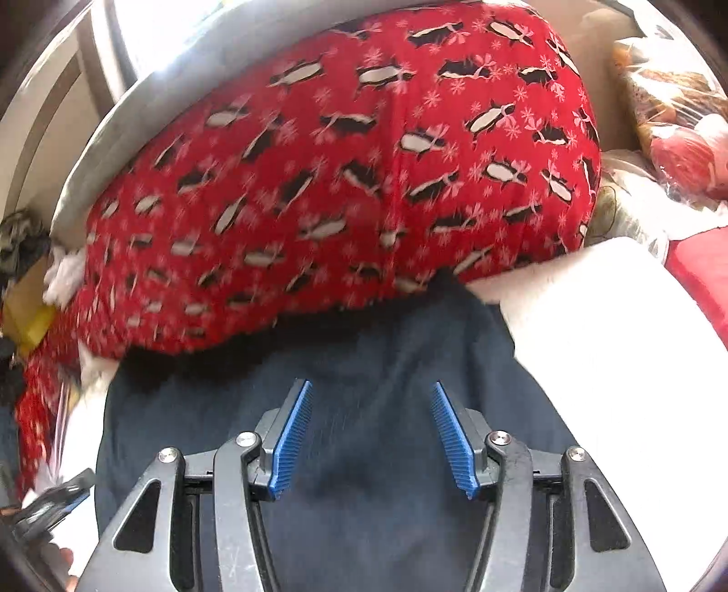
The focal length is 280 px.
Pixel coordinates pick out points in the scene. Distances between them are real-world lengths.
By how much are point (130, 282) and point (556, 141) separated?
60.1 cm

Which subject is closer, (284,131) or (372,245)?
(284,131)

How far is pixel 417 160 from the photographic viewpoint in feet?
0.799

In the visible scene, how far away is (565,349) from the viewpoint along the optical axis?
0.593 ft

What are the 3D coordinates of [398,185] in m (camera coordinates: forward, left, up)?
(0.258, -0.030, 0.125)

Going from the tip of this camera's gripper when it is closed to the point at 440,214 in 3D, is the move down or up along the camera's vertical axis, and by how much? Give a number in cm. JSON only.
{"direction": "up", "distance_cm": 13.9}

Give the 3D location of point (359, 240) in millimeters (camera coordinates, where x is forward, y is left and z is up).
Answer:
(299, 10, 77)

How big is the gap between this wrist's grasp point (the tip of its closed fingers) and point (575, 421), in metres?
0.142

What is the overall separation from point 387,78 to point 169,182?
0.259m

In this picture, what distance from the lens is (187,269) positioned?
1.016 feet

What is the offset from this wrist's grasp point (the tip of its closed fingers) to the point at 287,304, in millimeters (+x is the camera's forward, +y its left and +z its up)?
(224, 106, 45)

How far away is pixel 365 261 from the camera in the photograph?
0.316 m

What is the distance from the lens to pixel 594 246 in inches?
10.19

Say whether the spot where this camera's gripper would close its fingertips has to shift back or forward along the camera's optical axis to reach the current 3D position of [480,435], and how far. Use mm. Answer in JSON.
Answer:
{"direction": "back", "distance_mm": 49}

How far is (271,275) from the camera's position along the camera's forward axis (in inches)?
12.75

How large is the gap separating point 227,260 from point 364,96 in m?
0.239

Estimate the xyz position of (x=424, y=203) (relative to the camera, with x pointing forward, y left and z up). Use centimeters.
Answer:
(27.3, -5.9, 11.1)

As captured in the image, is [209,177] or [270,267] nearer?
[209,177]

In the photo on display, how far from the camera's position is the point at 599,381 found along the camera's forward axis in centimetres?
14.7

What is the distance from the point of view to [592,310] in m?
0.192

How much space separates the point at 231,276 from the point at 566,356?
1.198 ft

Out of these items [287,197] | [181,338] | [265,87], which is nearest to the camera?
[265,87]

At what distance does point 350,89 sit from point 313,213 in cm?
13.5

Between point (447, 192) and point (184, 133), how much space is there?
11.49 inches

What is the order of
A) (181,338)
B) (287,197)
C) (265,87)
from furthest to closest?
(181,338)
(287,197)
(265,87)

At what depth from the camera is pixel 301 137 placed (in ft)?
0.743
